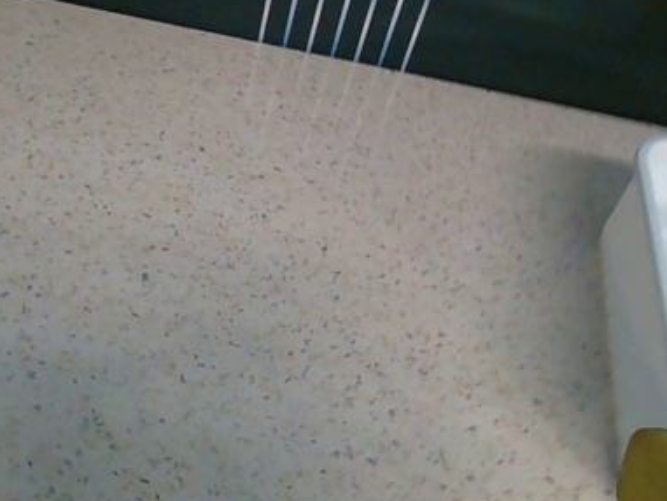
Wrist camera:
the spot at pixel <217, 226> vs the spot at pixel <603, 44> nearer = The spot at pixel <217, 226>.
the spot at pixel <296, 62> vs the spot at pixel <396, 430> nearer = The spot at pixel <396, 430>.
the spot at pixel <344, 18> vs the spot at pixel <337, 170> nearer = The spot at pixel <337, 170>.
